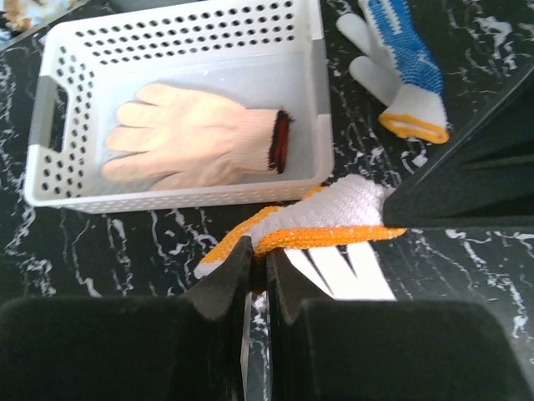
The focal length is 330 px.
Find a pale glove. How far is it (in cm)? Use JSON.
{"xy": [195, 137], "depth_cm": 37.2}
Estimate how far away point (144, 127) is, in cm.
38.8
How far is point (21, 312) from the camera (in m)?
0.033
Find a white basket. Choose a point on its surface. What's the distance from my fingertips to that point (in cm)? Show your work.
Where the fingertips would meet: at (258, 244), depth: about 14.9 cm
White basket: at (254, 53), depth: about 39.8 cm
Forward = object depth - fingertip depth = 39.8 - 14.9 = 24.9 cm
Right of the fingertips: about -0.6 cm
Down from the fingertips: about -20.1 cm
Distance = sqrt(forward^2 + right^2 + down^2) = sqrt(24.9^2 + (-0.6)^2 + (-20.1)^2) = 32.0 cm
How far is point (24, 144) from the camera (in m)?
0.430
